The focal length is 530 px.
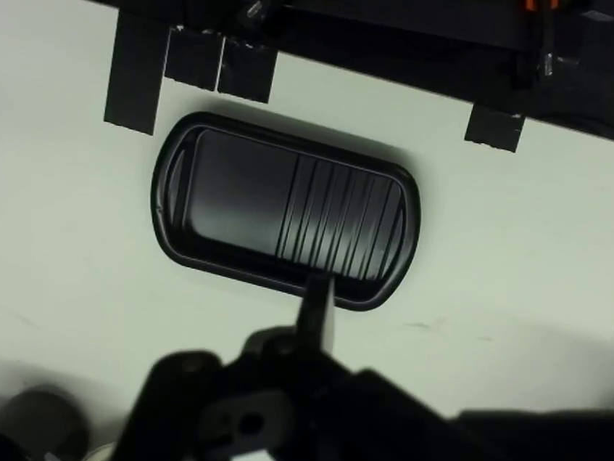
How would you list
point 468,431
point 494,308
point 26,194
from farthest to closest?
1. point 26,194
2. point 494,308
3. point 468,431

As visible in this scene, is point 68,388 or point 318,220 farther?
point 68,388

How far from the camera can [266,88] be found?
20.33 inches

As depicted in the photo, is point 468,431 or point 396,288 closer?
point 468,431

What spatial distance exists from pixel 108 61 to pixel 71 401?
38.5 centimetres

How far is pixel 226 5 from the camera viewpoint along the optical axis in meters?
0.534

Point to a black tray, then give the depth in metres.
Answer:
[284,205], 0.539 metres

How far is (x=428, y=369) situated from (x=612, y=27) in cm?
39.0

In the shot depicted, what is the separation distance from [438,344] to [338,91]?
280 mm

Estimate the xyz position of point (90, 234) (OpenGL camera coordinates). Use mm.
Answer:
(-224, -5, -589)

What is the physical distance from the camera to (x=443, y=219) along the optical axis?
1.707 feet

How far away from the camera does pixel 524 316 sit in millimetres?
532

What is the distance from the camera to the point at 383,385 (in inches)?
3.71

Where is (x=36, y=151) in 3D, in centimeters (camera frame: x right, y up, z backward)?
(-27.1, 8.0, -57.6)

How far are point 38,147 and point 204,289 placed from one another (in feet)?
0.717

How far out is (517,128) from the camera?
0.485 m

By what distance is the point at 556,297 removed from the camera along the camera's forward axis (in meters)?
0.521

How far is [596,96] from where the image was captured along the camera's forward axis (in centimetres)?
111.3
